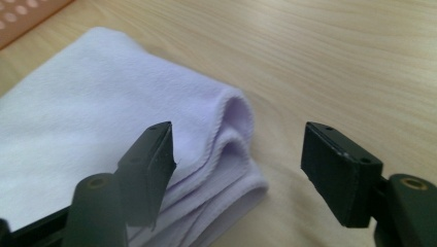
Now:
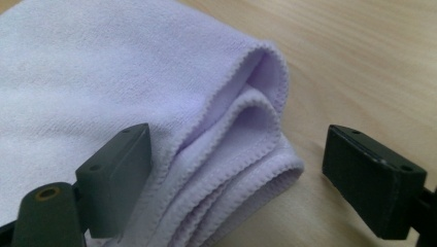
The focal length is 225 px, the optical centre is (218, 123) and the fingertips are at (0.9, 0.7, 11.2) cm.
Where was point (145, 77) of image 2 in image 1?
[141, 121]
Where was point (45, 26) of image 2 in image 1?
[61, 84]
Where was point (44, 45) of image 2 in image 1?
[60, 99]
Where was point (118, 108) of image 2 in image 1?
[120, 146]
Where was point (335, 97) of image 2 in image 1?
[297, 123]
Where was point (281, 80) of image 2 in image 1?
[248, 119]
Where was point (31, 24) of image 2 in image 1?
[50, 83]
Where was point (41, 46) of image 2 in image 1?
[58, 100]
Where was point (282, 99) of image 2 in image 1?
[249, 133]
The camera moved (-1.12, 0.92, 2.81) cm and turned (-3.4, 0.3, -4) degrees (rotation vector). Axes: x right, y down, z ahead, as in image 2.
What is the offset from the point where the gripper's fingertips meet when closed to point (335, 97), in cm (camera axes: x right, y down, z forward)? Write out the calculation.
Same point in image 1: (297, 123)
Lens distortion: small
Corrected for the turn = (297, 123) rotated by (3.4, -0.3, 4) degrees = (296, 115)
Disparity in x = 296 - 335 = -39 px
Pixels from centre = 296 - 218 = 78 px
Depth = (focal length * move right - pixels from centre * move ahead) / disparity = (225 * (-1.12) - 78 * 2.81) / (-39) = (-252 - 219.18) / (-39) = -471.18 / (-39) = 12.1 cm
Right of the camera = (x - centre x) * depth / focal length = (335 - 218) * 12.1 / 225 = 6.3 cm
Down from the camera = (y - centre y) * depth / focal length = (97 - 123) * 12.1 / 225 = -1.4 cm
Offset = (right, down, depth) - fingertips = (6.3, -1.4, 12.1) - (0.9, 0.7, 11.2) = (5.4, -2.1, 0.9) cm
Would closing now pinch that exact spot? no
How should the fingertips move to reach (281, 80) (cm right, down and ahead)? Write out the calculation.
Same point in image 1: (248, 119)
Lens distortion: small
Corrected for the turn = (248, 119) rotated by (3.4, -0.3, 4) degrees = (248, 108)
Disparity in x = 248 - 281 = -33 px
Pixels from centre = 248 - 218 = 30 px
Depth = (focal length * move right - pixels from centre * move ahead) / disparity = (225 * (-1.12) - 30 * 2.81) / (-33) = (-252 - 84.3) / (-33) = -336.3 / (-33) = 10.2 cm
Right of the camera = (x - centre x) * depth / focal length = (281 - 218) * 10.2 / 225 = 2.9 cm
Down from the camera = (y - centre y) * depth / focal length = (80 - 123) * 10.2 / 225 = -1.9 cm
Offset = (right, down, depth) - fingertips = (2.9, -1.9, 10.2) - (0.9, 0.7, 11.2) = (2.0, -2.6, -1.0) cm
Would closing now pinch that exact spot? no
